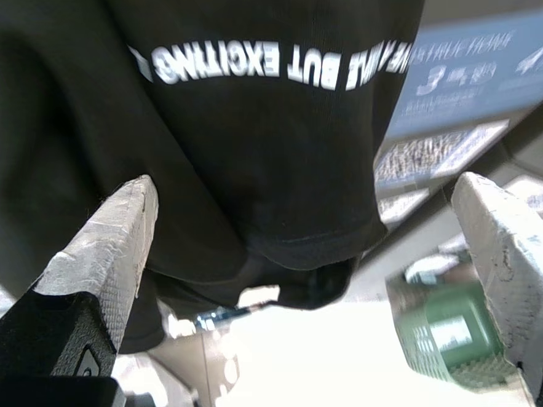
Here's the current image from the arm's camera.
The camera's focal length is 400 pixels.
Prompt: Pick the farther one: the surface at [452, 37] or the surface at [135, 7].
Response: The surface at [452, 37]

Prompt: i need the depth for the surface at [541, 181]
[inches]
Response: 16.9in

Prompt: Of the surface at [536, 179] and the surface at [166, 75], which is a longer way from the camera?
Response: The surface at [536, 179]

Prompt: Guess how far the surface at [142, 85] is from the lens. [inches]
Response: 5.3in

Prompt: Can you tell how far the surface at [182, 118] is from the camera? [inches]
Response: 5.8in

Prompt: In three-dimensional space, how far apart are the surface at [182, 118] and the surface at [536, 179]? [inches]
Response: 16.8in

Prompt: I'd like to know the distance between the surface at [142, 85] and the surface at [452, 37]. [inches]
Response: 5.2in

